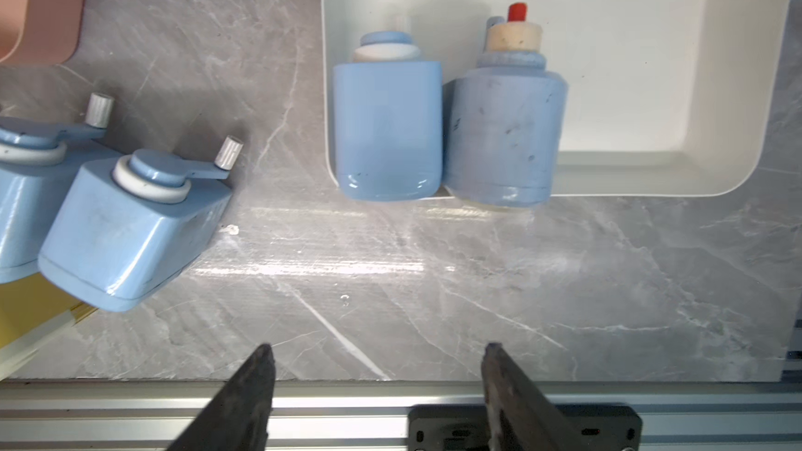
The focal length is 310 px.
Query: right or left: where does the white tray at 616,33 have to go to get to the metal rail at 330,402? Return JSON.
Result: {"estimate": "left"}
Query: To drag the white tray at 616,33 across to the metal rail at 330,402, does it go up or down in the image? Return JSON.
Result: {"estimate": "down"}
